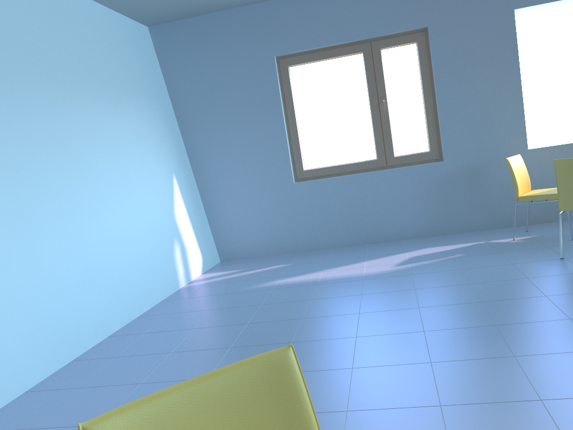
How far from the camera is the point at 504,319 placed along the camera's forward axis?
269 centimetres

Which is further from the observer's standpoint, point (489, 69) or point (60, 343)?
point (489, 69)

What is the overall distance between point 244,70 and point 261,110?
16.9 inches

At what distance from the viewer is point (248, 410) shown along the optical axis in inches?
31.7

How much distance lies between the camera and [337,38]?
16.4ft

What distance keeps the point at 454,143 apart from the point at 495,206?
718 millimetres

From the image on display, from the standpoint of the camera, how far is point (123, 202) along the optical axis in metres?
3.91

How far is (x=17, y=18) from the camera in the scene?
3258 millimetres

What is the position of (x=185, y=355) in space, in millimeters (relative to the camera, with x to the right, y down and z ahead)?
(-560, 782, 2895)

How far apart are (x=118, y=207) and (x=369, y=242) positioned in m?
2.52

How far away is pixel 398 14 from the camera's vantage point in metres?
4.87

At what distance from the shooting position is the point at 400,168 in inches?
199

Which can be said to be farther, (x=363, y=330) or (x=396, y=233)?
(x=396, y=233)

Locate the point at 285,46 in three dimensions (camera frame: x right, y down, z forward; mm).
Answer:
(-8, -1643, 5093)

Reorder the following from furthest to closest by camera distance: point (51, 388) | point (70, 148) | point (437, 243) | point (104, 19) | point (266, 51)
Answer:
point (266, 51) > point (437, 243) > point (104, 19) > point (70, 148) > point (51, 388)

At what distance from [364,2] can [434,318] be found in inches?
129

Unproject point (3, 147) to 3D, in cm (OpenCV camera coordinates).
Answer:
(-154, -37, 283)

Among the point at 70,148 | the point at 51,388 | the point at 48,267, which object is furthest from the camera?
the point at 70,148

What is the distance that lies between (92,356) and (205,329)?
0.69 m

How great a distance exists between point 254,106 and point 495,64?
2.31m

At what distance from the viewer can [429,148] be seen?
16.6 feet

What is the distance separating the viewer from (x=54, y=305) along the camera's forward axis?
3027 mm

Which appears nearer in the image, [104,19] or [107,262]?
[107,262]
